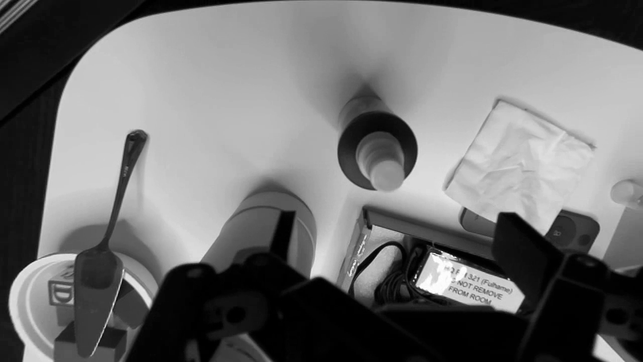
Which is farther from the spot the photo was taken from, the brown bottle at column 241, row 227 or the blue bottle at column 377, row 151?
brown bottle
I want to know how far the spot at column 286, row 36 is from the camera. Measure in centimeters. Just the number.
34.3
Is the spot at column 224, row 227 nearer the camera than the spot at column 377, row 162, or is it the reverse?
spot at column 377, row 162
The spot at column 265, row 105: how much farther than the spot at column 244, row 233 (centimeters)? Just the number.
6.8
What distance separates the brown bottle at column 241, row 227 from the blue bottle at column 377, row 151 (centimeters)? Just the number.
14.0
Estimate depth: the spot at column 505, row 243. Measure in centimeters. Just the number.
15.1
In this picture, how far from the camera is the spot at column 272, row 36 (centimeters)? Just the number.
34.3
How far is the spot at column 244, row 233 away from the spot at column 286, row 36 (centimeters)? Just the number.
18.4
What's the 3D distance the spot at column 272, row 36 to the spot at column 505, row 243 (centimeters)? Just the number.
27.9
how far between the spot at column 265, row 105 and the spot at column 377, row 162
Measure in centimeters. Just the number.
17.8
